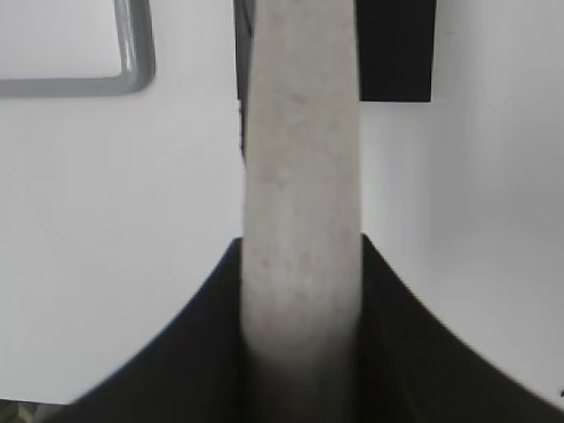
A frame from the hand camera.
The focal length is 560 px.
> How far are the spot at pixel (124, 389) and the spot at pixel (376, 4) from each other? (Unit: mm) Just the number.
177
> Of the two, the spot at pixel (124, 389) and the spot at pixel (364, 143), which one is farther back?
spot at pixel (364, 143)
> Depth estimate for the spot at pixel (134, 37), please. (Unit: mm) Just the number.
227
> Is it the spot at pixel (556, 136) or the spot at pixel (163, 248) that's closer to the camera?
spot at pixel (556, 136)
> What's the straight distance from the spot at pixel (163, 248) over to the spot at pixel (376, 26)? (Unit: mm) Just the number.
138
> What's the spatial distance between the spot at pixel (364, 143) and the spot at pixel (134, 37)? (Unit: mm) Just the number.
104
